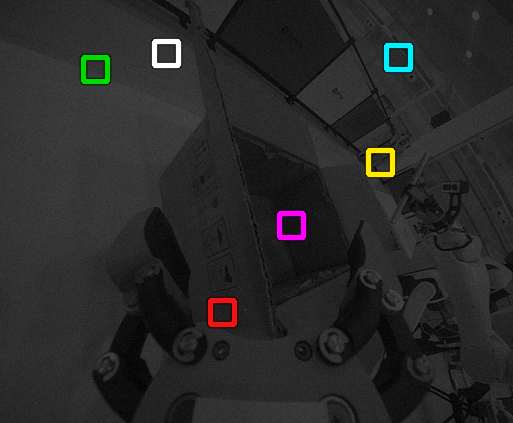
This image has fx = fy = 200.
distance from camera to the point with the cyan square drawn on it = 194.0 inches
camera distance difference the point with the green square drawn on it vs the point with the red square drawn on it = 31.6 inches
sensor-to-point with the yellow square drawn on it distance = 236.7 inches
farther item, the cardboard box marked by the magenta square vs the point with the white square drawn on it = the point with the white square drawn on it
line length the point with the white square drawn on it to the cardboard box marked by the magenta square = 70.0 inches
